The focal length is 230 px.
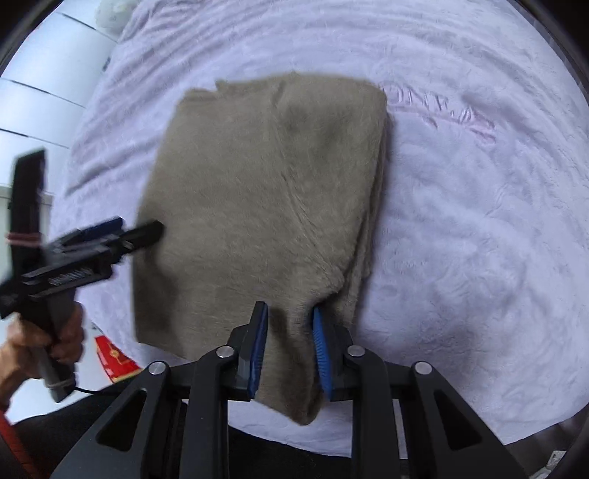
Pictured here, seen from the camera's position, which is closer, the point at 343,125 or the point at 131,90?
the point at 343,125

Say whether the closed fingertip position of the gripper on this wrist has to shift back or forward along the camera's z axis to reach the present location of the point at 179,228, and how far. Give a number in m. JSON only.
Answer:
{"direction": "forward", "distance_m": 0.028}

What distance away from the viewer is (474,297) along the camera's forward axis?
0.401 feet

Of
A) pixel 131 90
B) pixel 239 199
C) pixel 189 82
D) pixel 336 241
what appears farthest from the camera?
pixel 131 90

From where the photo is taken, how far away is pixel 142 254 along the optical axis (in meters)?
0.166

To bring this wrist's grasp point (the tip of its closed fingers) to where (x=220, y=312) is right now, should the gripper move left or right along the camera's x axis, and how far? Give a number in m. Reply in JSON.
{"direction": "left", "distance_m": 0.047}

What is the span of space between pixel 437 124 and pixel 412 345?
0.608ft

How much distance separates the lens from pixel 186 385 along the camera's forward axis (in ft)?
0.199

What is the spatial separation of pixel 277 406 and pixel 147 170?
1.130 ft

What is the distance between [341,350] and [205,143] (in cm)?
17.4

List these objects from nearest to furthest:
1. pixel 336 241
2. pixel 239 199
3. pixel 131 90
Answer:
pixel 336 241
pixel 239 199
pixel 131 90

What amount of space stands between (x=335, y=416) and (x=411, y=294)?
11.4 cm

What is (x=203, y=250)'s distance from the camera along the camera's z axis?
0.480ft

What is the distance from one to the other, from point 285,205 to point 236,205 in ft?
0.111

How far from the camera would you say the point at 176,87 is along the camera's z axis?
277 mm

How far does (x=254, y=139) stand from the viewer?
0.477 ft

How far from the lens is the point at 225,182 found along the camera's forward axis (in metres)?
0.148

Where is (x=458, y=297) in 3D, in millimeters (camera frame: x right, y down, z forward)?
(122, 33, 127)

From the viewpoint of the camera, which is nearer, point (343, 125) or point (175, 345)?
point (343, 125)

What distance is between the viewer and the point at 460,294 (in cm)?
12.7

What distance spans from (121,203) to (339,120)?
36.6cm

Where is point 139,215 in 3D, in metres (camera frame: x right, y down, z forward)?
(-0.135, -0.032, 0.172)

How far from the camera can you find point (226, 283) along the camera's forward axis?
143 millimetres

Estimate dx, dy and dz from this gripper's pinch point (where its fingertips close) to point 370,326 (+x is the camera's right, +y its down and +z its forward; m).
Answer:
(0.056, 0.016, 0.017)

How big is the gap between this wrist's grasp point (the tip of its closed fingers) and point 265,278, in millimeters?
26

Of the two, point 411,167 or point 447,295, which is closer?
point 447,295

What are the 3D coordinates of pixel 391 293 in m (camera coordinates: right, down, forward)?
(0.072, 0.029, 0.146)
